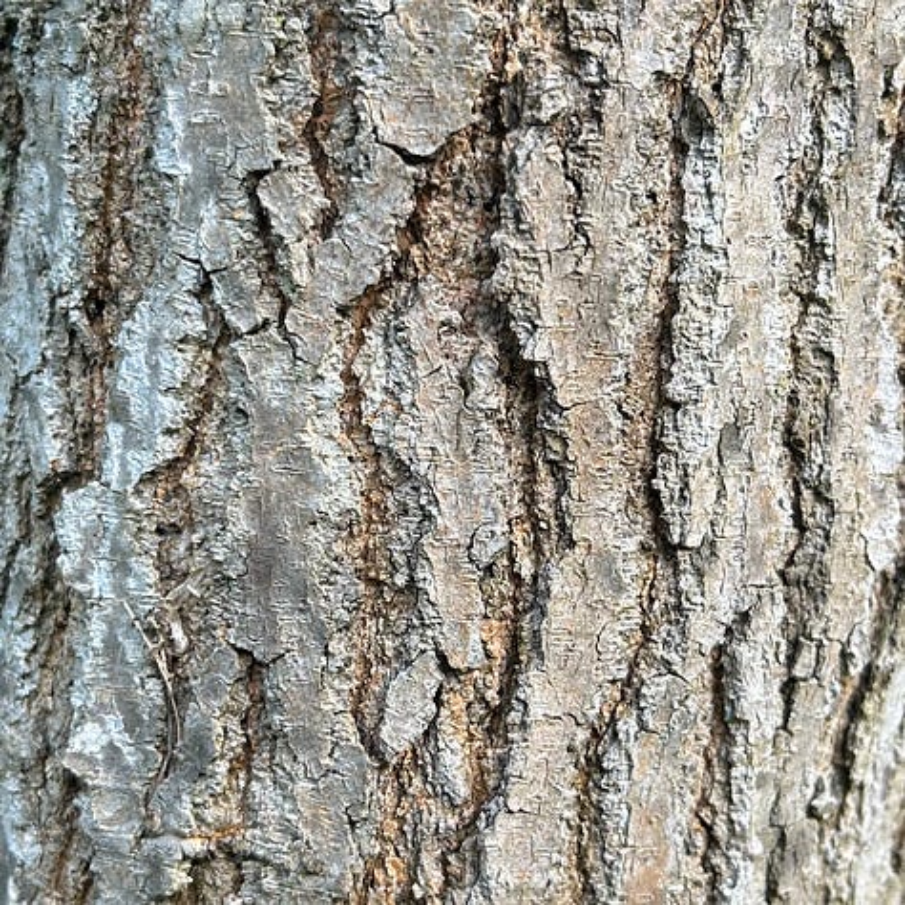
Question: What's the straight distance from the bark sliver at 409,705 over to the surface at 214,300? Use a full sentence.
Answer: The actual distance between the bark sliver at 409,705 and the surface at 214,300 is close to 15.6 cm.

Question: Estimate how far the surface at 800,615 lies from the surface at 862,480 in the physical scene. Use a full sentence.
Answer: The straight-line distance between the surface at 862,480 and the surface at 800,615 is 5.5 cm.

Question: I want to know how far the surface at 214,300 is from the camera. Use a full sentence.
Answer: Looking through the camera, the surface at 214,300 is about 58.4 cm away.

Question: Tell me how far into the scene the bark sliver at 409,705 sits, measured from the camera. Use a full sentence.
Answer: The estimated depth of the bark sliver at 409,705 from the camera is 59.8 cm.

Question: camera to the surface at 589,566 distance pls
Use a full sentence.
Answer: The depth of the surface at 589,566 is 59.7 cm.

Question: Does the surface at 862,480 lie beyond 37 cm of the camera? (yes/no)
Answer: yes

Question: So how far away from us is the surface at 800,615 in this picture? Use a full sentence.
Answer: The surface at 800,615 appears at a camera distance of 63.4 cm.

